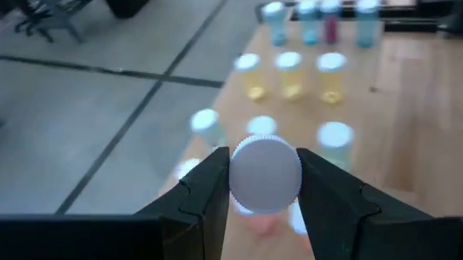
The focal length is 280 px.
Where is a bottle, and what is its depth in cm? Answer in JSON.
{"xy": [331, 60], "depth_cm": 29.1}
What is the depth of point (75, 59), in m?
2.672
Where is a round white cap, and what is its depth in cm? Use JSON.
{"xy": [265, 170], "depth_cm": 9.5}
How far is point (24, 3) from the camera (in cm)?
296.2
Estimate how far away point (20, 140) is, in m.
2.057
